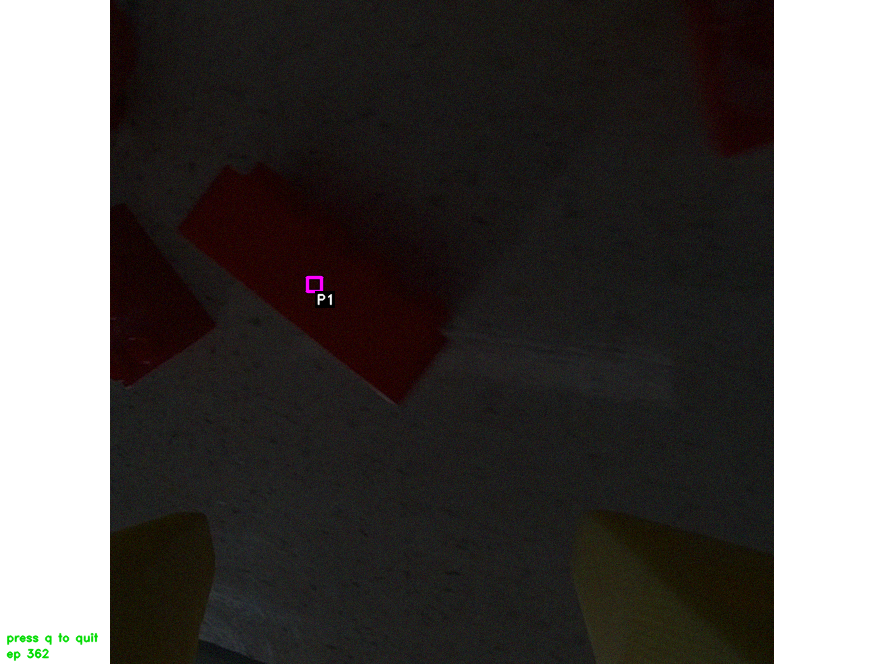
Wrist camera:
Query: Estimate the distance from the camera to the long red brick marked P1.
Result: 119 millimeters
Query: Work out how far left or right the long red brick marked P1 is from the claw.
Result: Left: 17 millimeters
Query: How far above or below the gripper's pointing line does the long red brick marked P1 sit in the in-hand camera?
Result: Up: 30 millimeters
